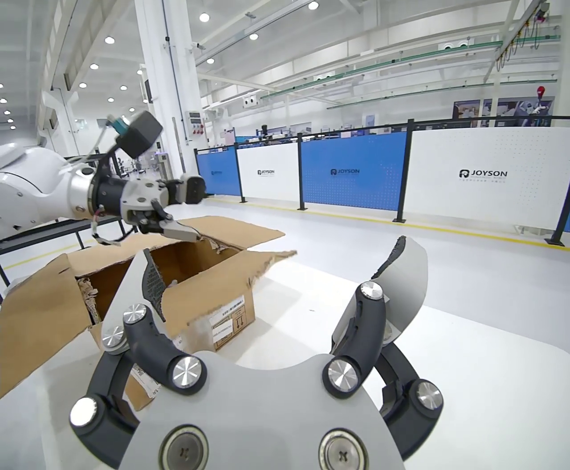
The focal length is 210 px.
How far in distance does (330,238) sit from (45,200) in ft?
7.48

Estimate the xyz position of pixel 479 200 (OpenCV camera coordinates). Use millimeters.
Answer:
(2219, -308, 2108)

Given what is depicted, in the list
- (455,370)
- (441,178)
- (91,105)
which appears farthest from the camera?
(91,105)

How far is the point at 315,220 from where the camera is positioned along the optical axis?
2.91 meters

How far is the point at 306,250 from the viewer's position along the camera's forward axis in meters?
2.12

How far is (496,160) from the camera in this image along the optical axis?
1.92 meters

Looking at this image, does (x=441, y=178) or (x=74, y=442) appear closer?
(x=74, y=442)

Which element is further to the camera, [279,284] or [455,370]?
[279,284]

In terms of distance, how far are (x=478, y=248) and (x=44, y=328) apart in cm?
270.4

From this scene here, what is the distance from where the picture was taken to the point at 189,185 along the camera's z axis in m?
0.38

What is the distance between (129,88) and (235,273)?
6.79m

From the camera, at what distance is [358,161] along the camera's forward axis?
2.78m

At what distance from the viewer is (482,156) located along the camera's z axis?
1.98m

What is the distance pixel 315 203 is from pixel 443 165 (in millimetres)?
1752

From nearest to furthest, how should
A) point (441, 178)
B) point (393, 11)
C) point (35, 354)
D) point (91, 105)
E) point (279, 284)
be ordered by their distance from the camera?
point (35, 354), point (279, 284), point (441, 178), point (393, 11), point (91, 105)

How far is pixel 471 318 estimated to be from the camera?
1.14 m

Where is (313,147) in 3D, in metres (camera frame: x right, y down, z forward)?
(0.595, -1.195, 3.075)

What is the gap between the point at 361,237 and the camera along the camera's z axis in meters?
2.30

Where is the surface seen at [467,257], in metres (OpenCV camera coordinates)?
(1.696, 0.235, 1.732)

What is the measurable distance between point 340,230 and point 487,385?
90.46 inches

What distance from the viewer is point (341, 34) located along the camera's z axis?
4291 millimetres

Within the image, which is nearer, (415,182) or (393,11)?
(415,182)

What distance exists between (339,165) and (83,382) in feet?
10.18
